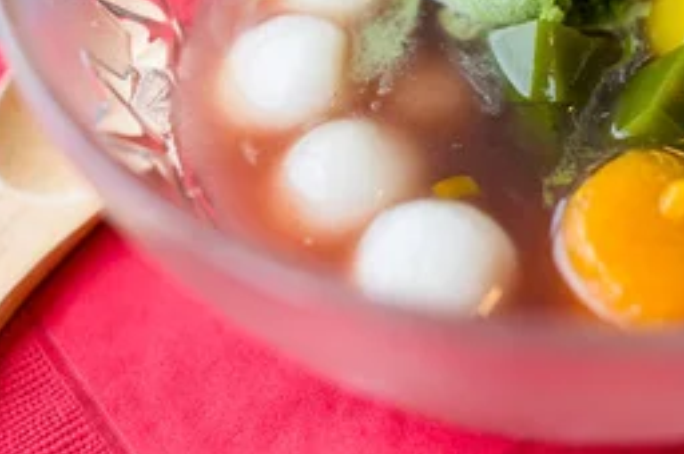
What's the distance from my viewpoint to the orange fruit piece at (645, 239)? -> 0.258 metres
What distance separates the white mochi ball at (436, 257) from the camera? -> 0.262 metres
Let me know the depth of the point at (183, 319). -> 0.272 metres
How far is the point at (557, 49) from where the picture was taken? -> 0.282 metres
